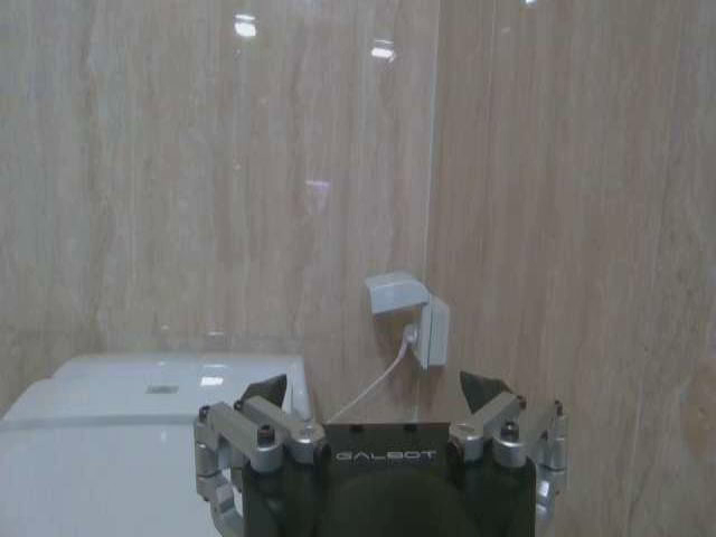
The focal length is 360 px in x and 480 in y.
[request] Estimate how far from the lens the spot at pixel [652, 252] is.
A. 29.4 centimeters B. 18.5 centimeters
[reply] A.
[request] How far into the scene is the spot at pixel [25, 511], counting from the camera?
A. 151.0 centimeters B. 75.0 centimeters C. 37.3 centimeters
[reply] C.
[request] How much is the distance from the spot at pixel [178, 232] to the spot at pixel [412, 148]?
A. 31.5 centimeters B. 50.2 centimeters
[reply] B.
[request] Please report the distance between the lens and the spot at pixel [426, 450].
A. 28.3 centimeters B. 13.2 centimeters
[reply] B.
